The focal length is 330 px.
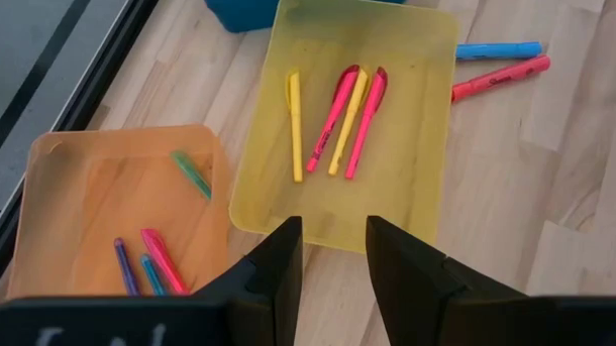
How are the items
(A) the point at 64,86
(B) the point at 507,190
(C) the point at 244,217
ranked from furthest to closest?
(A) the point at 64,86 > (B) the point at 507,190 > (C) the point at 244,217

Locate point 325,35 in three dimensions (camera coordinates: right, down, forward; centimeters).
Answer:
(2.2, -16.9, 40.4)

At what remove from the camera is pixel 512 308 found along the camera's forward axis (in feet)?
0.134

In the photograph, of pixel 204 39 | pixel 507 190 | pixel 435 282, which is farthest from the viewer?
pixel 204 39

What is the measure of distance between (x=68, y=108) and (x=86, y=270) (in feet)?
0.622

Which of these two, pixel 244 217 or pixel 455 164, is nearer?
pixel 244 217

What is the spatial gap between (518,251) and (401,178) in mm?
143

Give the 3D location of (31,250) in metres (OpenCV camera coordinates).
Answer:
(-0.271, 0.076, 0.315)

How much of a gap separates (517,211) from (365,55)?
9.70 inches

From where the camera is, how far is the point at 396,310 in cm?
8.0

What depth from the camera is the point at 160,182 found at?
37.3 centimetres

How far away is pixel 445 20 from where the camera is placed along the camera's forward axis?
1.114 feet

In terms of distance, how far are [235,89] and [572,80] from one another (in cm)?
39.7

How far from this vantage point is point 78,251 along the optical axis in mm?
359

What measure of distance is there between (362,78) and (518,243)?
24.7 cm

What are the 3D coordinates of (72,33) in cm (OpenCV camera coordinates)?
(-104.5, -61.8, 143.5)

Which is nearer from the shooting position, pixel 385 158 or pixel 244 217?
pixel 244 217

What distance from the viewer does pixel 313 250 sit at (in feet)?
1.152

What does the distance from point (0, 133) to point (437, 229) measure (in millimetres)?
1746

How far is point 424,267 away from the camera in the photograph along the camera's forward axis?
68mm

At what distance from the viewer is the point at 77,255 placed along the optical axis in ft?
1.175

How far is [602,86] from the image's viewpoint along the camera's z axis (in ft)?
1.240

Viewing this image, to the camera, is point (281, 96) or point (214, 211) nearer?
point (214, 211)
